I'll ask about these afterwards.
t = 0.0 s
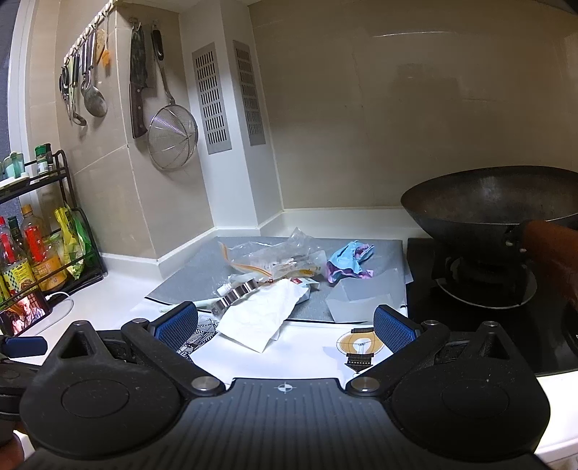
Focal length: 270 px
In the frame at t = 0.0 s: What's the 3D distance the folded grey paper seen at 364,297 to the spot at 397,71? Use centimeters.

55.5 cm.

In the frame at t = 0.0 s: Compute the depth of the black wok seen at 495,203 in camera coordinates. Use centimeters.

44.0 cm.

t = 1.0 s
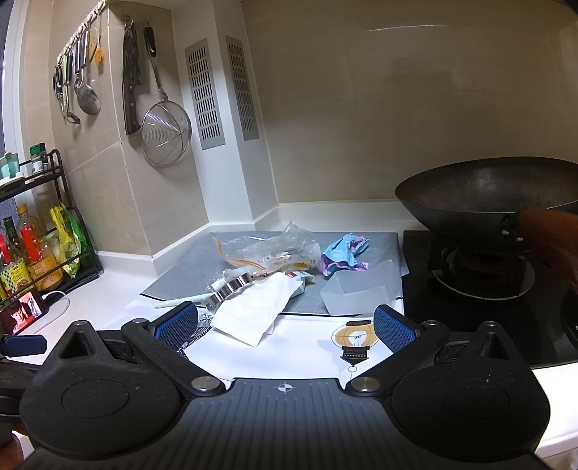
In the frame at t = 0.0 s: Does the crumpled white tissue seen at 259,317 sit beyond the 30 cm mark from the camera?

Yes.

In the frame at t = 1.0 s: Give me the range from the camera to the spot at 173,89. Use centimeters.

59.3 cm.

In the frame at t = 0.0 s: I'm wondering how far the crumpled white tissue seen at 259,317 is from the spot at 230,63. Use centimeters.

59.7 cm.

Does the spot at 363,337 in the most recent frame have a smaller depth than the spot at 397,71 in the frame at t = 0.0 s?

Yes.

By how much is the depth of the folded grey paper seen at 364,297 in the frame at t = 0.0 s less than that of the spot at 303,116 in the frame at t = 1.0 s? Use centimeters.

29.8 cm.

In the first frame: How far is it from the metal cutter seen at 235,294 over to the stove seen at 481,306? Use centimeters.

37.5 cm.

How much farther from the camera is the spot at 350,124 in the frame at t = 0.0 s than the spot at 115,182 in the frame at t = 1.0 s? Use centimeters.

11.1 cm.

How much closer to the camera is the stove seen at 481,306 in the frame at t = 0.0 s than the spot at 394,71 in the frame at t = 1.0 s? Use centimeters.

21.9 cm.

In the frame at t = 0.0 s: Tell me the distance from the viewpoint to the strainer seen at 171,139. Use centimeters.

55.8 cm.

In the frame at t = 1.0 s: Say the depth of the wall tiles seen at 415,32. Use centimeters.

46.8 cm.

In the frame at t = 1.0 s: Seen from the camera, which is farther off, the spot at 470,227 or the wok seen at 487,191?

The wok seen at 487,191.

